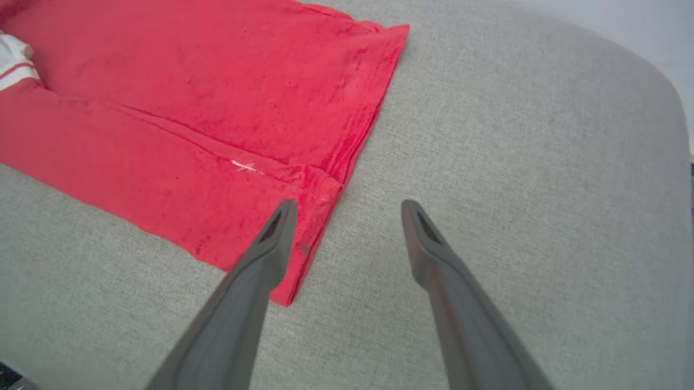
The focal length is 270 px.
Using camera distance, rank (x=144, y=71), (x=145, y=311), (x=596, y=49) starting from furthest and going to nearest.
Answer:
1. (x=596, y=49)
2. (x=144, y=71)
3. (x=145, y=311)

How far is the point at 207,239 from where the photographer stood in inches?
7.54

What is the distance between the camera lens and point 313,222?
0.629 feet

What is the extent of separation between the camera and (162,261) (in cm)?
19.1

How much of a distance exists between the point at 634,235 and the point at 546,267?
9.0 cm

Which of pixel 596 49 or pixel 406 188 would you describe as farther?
pixel 596 49

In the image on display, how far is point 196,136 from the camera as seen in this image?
0.209 m

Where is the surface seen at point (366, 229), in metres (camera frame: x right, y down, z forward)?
(0.015, 0.028, 0.196)

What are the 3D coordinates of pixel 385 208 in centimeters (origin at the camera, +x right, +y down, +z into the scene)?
(3.1, 1.2, 20.0)

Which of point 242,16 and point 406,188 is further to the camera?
point 242,16

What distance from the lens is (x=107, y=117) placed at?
214 mm

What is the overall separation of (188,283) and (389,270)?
0.145 meters

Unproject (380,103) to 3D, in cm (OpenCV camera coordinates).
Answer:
(2.9, -7.4, 22.1)

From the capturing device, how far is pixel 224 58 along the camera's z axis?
23.0 cm

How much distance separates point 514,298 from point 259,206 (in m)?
0.198

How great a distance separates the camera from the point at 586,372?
177 millimetres

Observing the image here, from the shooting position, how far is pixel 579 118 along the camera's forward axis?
0.758ft

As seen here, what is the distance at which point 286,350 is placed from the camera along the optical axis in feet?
0.589

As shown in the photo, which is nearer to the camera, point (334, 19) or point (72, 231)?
point (72, 231)

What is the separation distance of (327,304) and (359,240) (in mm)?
50

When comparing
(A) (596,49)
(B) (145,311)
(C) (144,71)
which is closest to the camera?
(B) (145,311)

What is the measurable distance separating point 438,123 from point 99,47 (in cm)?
31.6
